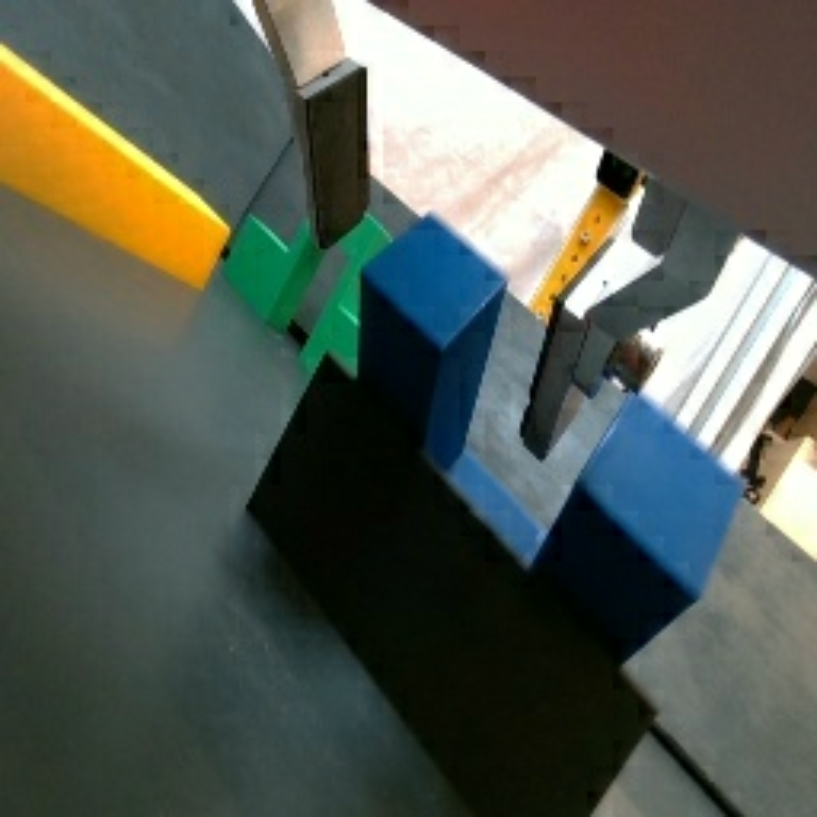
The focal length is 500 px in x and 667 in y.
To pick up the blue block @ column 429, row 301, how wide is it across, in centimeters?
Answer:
I'd estimate 3.9 cm.
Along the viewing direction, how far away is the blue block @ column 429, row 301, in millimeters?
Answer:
Approximately 132 mm.
